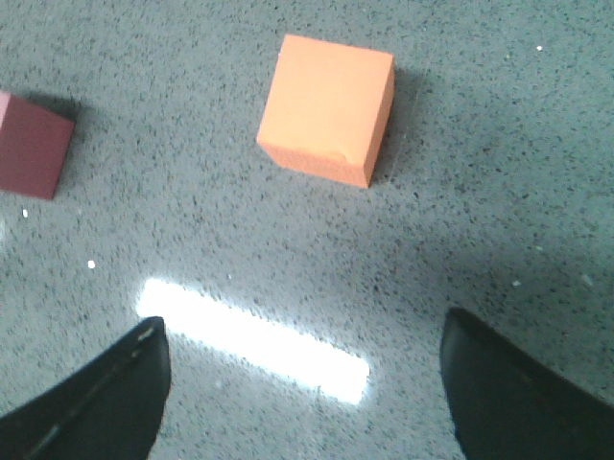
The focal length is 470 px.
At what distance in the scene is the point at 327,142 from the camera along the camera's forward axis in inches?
9.61

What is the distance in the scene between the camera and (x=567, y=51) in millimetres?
286

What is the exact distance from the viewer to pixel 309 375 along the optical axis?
0.29 metres

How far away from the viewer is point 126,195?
326 millimetres

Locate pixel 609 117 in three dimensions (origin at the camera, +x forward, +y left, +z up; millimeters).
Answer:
(278, -178, 59)

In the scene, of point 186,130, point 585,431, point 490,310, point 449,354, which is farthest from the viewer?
point 186,130

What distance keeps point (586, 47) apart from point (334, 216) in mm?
181

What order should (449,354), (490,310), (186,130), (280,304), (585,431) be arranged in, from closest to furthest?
(585,431) → (449,354) → (490,310) → (280,304) → (186,130)

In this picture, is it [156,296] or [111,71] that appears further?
[111,71]

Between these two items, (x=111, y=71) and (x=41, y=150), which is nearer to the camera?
(x=41, y=150)

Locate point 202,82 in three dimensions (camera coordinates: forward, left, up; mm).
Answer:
(326, 69, 94)

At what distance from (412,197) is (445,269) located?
0.05 m

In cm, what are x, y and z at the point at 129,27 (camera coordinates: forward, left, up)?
(33.9, 12.4, 13.7)

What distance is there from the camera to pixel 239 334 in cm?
30.1

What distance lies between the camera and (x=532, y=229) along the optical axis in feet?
0.91

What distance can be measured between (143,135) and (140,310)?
12.0 centimetres

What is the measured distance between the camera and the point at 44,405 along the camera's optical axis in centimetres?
7.6

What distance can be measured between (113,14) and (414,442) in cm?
34.8

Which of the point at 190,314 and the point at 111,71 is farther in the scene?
the point at 111,71

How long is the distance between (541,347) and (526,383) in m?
0.22

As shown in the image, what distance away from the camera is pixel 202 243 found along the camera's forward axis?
12.31 inches

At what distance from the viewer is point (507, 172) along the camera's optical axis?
0.28 m

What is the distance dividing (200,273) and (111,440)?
229 millimetres
